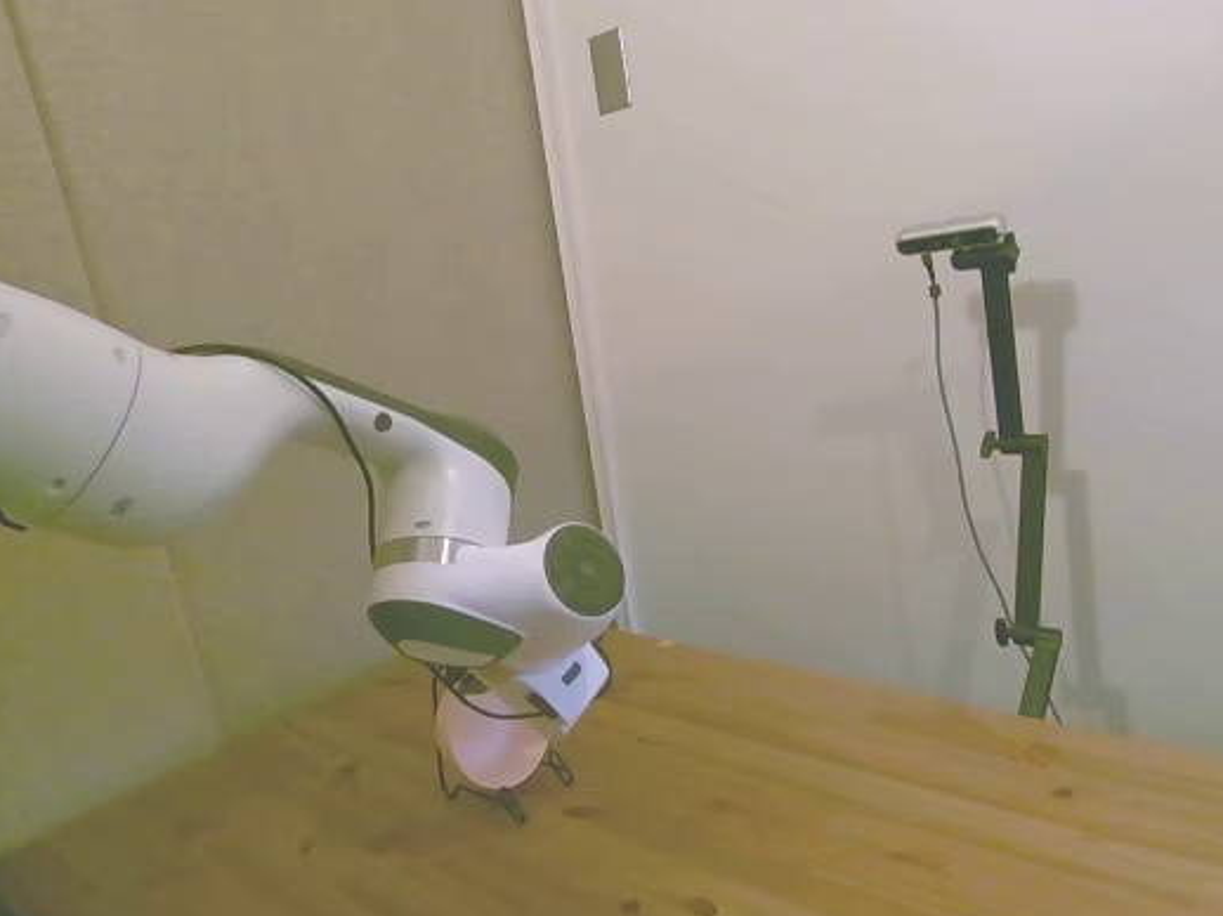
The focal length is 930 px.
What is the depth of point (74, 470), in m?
0.448
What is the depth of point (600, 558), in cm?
66.4
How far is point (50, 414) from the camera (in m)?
0.434
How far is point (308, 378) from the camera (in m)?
0.588
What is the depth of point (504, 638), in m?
0.656
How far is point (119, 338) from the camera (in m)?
0.474
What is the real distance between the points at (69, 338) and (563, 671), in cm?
44.2
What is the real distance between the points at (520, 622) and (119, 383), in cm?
29.5
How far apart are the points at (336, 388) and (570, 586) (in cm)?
20.3
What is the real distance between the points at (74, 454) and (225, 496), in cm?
8.2
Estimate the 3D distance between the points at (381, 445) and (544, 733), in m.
0.325
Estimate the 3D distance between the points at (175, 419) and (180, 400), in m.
0.012
